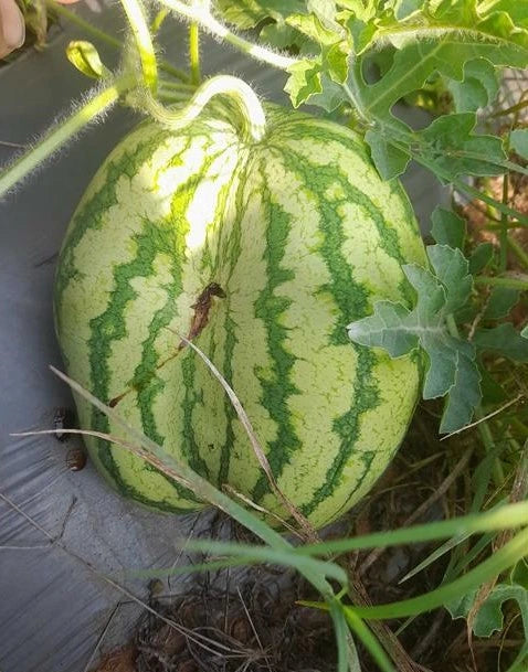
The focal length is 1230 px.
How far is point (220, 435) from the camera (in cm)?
67.3
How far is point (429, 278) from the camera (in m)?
0.622
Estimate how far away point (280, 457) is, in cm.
65.2
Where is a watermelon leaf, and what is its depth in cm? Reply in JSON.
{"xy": [432, 333], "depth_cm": 64.1}
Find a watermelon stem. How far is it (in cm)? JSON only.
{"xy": [202, 99], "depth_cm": 62.6}
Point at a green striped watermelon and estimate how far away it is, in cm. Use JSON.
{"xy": [241, 308], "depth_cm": 64.8}
